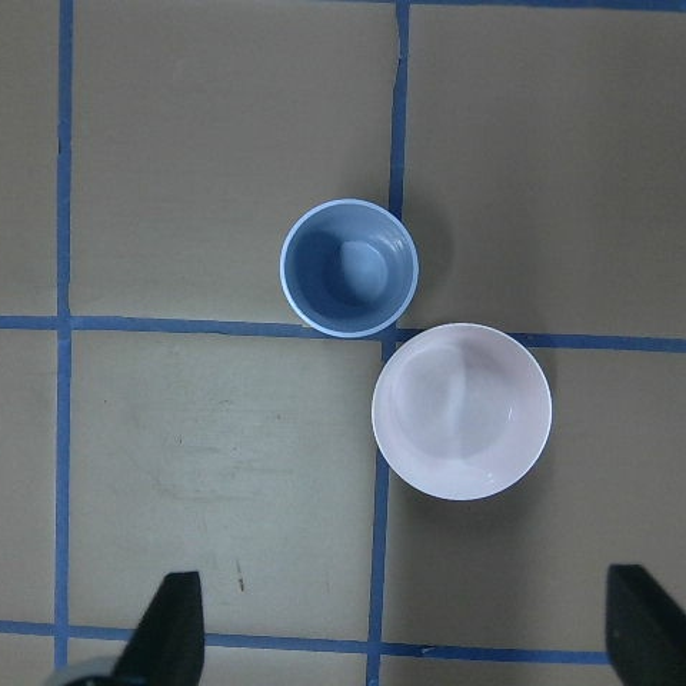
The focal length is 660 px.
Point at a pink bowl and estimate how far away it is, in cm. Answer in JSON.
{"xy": [463, 410], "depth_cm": 48.3}
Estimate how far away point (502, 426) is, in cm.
48.1
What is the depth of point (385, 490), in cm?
49.2
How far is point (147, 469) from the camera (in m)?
0.50
